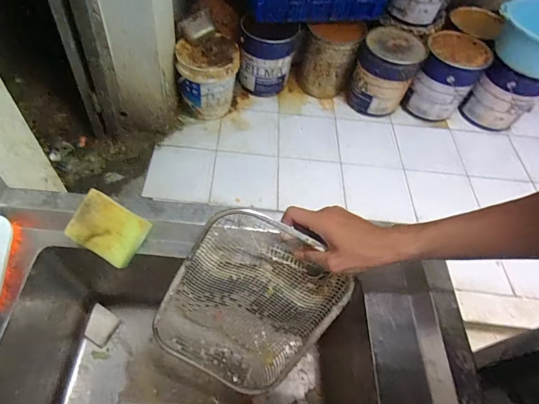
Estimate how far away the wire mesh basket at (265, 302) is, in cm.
53.2
